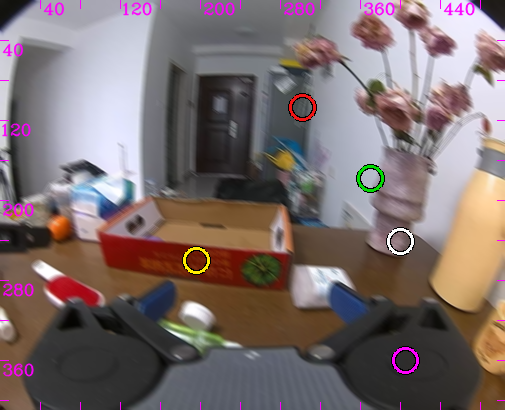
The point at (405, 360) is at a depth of 1.8in.
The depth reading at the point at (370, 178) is 44.2in.
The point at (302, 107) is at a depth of 104.0in.
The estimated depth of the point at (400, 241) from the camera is 18.3in.
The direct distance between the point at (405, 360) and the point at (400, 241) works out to 20.3in.
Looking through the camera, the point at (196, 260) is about 13.5in away.
